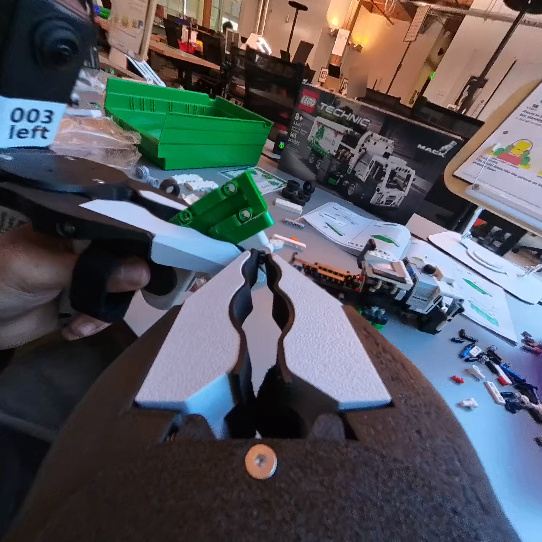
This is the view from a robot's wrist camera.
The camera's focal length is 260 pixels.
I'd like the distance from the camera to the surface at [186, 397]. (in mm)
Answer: approximately 63 millimeters
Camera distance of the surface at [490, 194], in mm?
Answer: approximately 478 millimeters
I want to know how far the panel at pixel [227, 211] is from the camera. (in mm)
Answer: approximately 152 millimeters
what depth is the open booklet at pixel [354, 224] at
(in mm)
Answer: approximately 544 millimeters
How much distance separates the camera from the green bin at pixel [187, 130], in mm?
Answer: approximately 484 millimeters
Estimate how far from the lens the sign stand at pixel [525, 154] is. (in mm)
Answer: approximately 480 millimeters
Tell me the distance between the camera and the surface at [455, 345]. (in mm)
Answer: approximately 334 millimeters
